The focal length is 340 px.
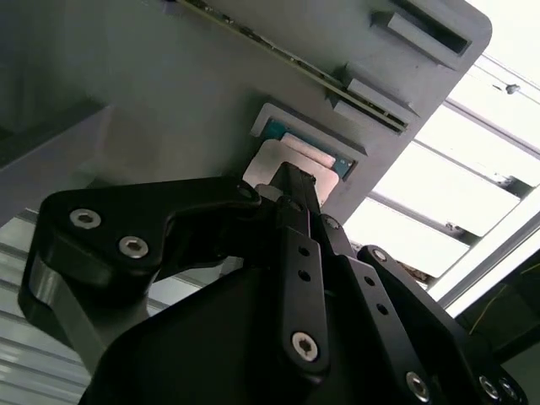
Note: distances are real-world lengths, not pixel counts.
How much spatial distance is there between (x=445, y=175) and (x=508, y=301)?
1.51m

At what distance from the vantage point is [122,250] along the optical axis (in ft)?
0.23

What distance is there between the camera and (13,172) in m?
0.12

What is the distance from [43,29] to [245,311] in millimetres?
163

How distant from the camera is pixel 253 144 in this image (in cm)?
17.4

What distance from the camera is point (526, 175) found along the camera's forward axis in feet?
0.60

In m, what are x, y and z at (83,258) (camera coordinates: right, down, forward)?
(-0.038, 0.012, 0.068)

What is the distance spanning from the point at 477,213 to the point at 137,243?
0.20m

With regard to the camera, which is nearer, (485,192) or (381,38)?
(381,38)

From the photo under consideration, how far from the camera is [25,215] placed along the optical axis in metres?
0.22

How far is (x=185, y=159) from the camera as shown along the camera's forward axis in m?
0.18

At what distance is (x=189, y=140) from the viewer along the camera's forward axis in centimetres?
17.7

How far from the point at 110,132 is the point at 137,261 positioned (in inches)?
5.15

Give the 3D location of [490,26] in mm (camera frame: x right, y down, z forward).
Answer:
(93, -73, 139)

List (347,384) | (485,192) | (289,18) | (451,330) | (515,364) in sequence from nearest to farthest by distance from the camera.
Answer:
(347,384), (451,330), (289,18), (485,192), (515,364)

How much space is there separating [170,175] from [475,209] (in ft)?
0.59

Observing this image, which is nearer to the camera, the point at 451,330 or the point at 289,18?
the point at 451,330

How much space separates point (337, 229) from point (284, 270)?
54 millimetres

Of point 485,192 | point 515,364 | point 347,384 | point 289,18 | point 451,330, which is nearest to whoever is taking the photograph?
point 347,384

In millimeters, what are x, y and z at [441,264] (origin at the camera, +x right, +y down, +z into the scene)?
(114, 42, 218)

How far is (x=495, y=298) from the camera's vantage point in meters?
1.33

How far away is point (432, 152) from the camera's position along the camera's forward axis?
0.18 metres

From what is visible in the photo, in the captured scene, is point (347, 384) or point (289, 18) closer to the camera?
point (347, 384)
